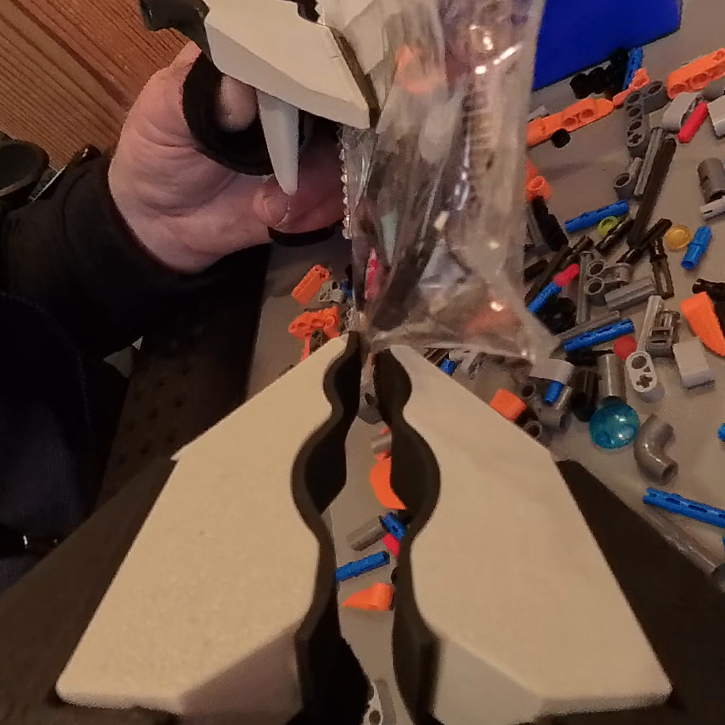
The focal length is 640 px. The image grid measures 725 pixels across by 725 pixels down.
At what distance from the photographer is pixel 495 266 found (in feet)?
0.33

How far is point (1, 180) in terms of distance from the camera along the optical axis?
62.2 cm

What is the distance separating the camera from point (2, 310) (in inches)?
13.07

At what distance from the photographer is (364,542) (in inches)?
9.44

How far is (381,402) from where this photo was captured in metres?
0.13

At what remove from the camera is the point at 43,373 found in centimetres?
36.4
